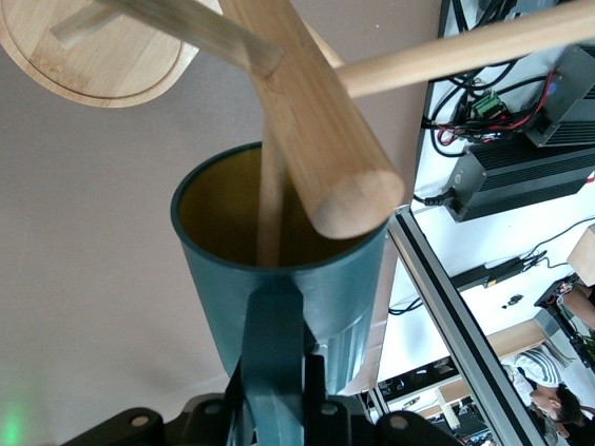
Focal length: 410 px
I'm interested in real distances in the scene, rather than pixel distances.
### What is the distance between pixel (145, 277) and pixel (288, 156), measured point to point? Roughly is fine.
542 millimeters.

### Based on this photo, what's the distance between pixel (487, 77) and pixel (131, 245)? Roughly is fine.
494 millimeters.

### Compute the depth of pixel (475, 349) in camera coordinates. Roughly is fine.
513 millimeters.

